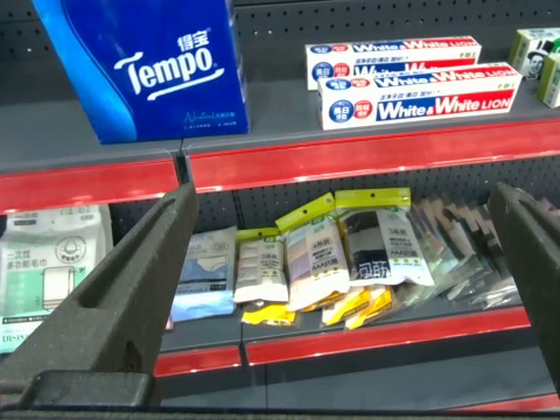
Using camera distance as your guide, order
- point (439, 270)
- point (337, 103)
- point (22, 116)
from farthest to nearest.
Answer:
1. point (439, 270)
2. point (22, 116)
3. point (337, 103)

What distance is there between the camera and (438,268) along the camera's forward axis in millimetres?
676

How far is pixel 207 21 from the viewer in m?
0.339

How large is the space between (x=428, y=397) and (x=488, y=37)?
81.8 centimetres

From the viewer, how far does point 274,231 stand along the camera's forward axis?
83.3 cm

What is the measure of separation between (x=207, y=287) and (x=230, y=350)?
0.122 meters

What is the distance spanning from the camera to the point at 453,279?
0.671 m

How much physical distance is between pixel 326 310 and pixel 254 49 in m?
0.458

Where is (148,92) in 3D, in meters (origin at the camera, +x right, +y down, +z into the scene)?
(-0.127, -0.114, 0.381)

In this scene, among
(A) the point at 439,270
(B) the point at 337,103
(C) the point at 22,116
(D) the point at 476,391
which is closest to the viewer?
(B) the point at 337,103

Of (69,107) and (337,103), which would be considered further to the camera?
(69,107)

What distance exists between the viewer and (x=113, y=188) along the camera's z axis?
0.407 m

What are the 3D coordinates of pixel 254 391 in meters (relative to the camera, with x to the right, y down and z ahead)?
(-0.064, 0.470, 0.990)

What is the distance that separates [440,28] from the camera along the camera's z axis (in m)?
0.592

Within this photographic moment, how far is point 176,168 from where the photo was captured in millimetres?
403

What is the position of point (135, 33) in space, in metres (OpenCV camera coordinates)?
(-0.126, -0.156, 0.345)

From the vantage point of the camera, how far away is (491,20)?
1.934ft

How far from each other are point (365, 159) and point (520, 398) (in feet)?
2.885

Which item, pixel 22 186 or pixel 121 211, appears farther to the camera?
pixel 121 211

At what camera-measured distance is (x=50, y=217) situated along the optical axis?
751 millimetres

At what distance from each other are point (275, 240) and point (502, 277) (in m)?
0.445

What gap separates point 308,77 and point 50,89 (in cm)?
34.7

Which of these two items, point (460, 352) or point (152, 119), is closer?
point (152, 119)
